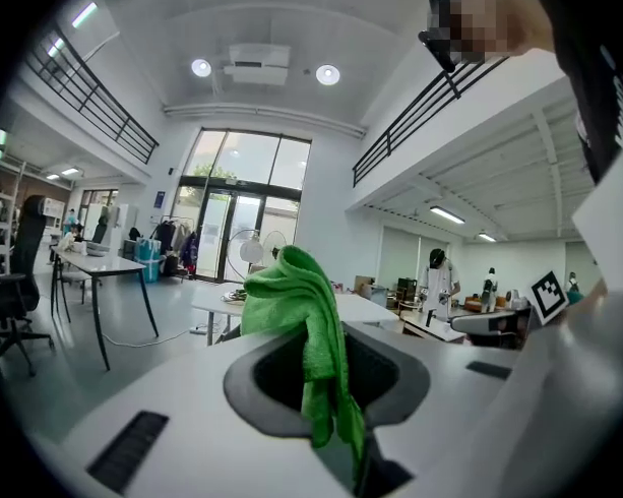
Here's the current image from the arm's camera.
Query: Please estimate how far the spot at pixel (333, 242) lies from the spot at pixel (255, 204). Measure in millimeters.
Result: Approx. 2355mm.
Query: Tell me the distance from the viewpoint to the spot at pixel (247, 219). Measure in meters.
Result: Approx. 3.923m.
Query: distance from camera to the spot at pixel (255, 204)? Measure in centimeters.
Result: Approx. 397.3cm.
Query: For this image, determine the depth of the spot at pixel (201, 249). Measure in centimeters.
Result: Approx. 366.7cm.
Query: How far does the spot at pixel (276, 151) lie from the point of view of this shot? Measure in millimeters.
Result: Approx. 4114mm.
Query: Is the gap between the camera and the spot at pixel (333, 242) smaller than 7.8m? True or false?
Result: True.
